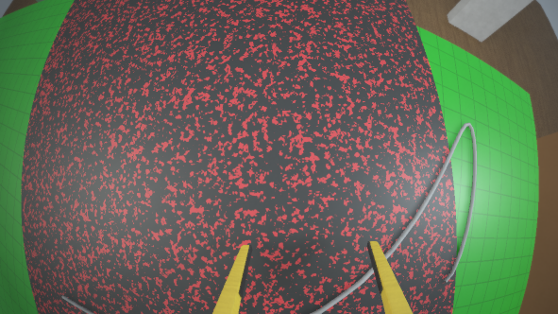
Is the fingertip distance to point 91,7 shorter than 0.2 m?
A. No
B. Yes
A
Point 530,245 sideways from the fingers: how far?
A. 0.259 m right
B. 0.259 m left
A
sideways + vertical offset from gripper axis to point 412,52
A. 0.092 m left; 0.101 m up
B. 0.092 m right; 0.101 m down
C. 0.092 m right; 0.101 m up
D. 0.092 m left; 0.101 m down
C
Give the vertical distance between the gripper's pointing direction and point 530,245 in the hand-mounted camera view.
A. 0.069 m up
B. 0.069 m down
B
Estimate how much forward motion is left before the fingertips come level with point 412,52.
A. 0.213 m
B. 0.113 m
B
